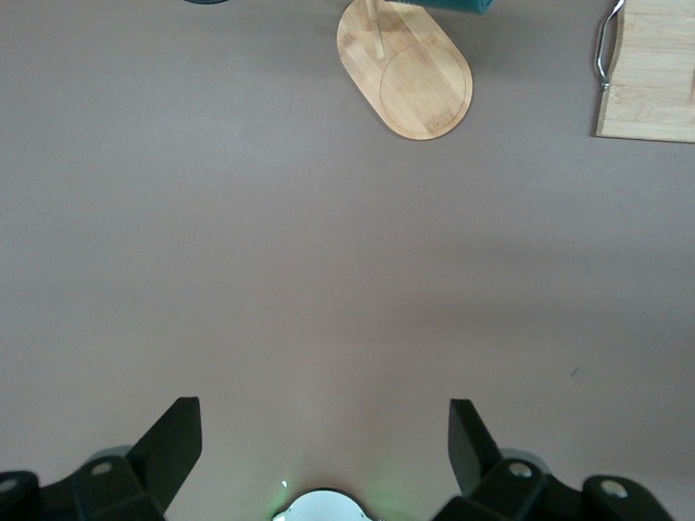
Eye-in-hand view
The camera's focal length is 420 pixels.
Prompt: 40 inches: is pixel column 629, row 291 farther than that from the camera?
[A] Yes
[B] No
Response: B

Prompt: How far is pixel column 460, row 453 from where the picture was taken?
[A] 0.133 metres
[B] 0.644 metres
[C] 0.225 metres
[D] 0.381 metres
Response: A

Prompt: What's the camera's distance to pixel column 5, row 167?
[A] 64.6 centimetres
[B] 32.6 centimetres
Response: A

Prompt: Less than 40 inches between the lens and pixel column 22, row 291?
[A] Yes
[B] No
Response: A

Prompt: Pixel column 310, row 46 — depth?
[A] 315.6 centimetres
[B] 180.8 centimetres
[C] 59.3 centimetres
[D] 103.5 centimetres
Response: C

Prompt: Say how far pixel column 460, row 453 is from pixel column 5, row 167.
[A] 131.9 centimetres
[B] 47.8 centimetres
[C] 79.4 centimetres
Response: C

